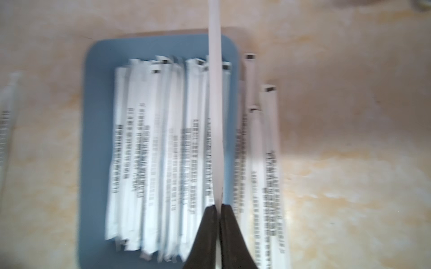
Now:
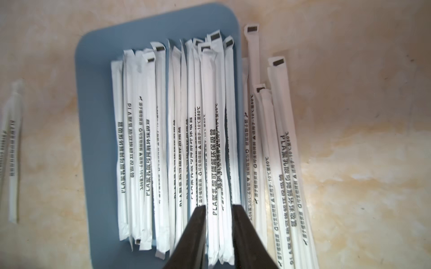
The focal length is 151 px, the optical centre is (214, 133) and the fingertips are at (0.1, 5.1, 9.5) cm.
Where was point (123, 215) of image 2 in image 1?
[112, 215]
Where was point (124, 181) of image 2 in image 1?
[117, 182]
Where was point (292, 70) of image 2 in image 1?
[281, 96]
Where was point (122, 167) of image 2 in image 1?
[117, 167]
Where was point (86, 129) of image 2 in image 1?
[86, 128]
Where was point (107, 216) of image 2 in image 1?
[96, 215]
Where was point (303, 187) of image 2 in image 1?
[284, 201]
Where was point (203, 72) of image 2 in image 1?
[204, 89]
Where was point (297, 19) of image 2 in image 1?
[289, 54]
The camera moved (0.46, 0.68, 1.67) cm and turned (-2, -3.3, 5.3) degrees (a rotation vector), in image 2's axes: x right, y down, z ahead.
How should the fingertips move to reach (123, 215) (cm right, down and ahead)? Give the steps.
Match in image 1: (112, 215)
Lens distortion: small, but non-square pixels can throw off triangulation
Depth ≈ 20.5 cm
Right of the camera ≈ -12.4 cm
Down from the camera ≈ 10.5 cm
Offset = (right, down, depth) − fingertips = (-12.4, 10.5, 20.5) − (0.1, 5.1, 9.5) = (-12.5, 5.4, 11.0) cm
Would closing now pinch that exact spot? no
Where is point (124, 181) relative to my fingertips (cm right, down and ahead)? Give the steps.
Match in image 1: (117, 182)
Lens distortion: small
Corrected for the turn = (117, 182) rotated by (2, 3.3, -5.3) degrees = (134, 183)
Parallax in x = 134 − 124 = 10 px
Pixels from centre = 134 − 214 = -80 px
Depth = (focal length × move right − pixels from centre × move ahead) ÷ parallax = (151 × 0.46 − (-80) × 1.67) ÷ 10 = (69.46 − (-133.6)) ÷ 10 = 203.06 ÷ 10 = 20.3 cm
Right of the camera ≈ -12.2 cm
Down from the camera ≈ 6.1 cm
Offset = (right, down, depth) − fingertips = (-12.2, 6.1, 20.3) − (0.1, 5.1, 9.5) = (-12.3, 1.0, 10.8) cm
Would closing now pinch that exact spot? no
